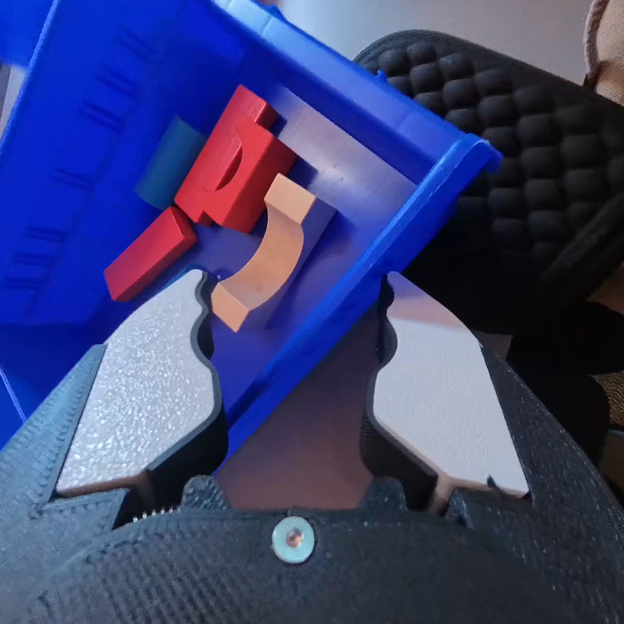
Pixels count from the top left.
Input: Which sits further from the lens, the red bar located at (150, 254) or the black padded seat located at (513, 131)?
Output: Seen from the camera, of the black padded seat located at (513, 131) and the red bar located at (150, 254) the further one is the red bar.
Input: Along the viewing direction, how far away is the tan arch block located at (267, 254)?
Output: The image puts the tan arch block located at (267, 254) at a depth of 21.1 cm.
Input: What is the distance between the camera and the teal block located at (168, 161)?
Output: Relative to the camera, the teal block located at (168, 161) sits at a depth of 23.1 cm.
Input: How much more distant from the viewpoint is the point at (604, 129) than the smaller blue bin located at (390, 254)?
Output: Taking the smaller blue bin located at (390, 254) as the reference, the point at (604, 129) is farther away by 3.8 cm.
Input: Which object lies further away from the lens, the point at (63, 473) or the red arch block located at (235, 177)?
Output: Seen from the camera, of the point at (63, 473) and the red arch block located at (235, 177) the further one is the red arch block located at (235, 177).
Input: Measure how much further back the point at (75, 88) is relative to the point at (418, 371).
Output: How much farther the point at (75, 88) is than the point at (418, 371) from the camera: 10.3 cm.
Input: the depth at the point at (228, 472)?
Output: The depth of the point at (228, 472) is 26.0 cm.
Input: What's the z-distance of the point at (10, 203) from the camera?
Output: The range from the camera to the point at (10, 203) is 20.8 cm.
